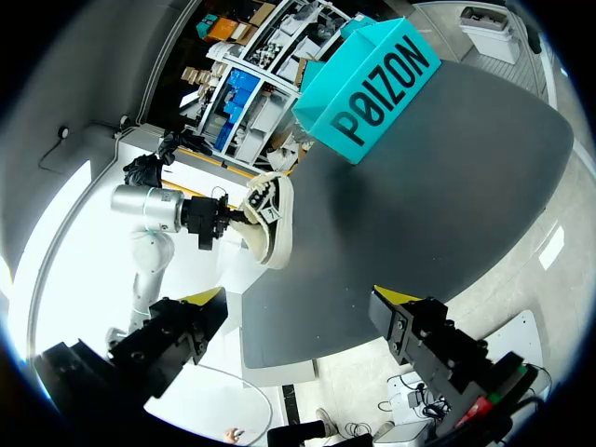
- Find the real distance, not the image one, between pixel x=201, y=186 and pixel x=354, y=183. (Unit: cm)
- 229 centimetres
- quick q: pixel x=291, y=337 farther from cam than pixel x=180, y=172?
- no
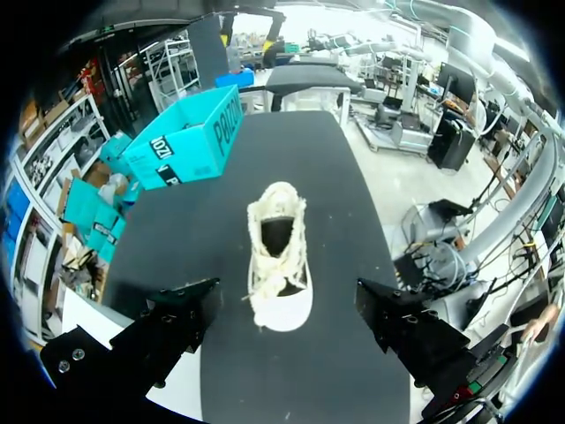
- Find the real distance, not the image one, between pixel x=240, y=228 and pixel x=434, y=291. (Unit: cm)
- 106 centimetres
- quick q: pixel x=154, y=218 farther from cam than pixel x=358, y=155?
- no
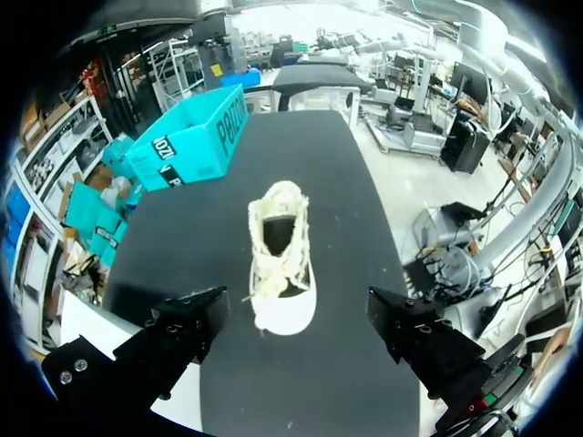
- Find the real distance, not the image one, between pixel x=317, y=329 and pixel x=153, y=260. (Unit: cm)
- 36 centimetres
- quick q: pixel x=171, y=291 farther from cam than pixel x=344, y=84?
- no
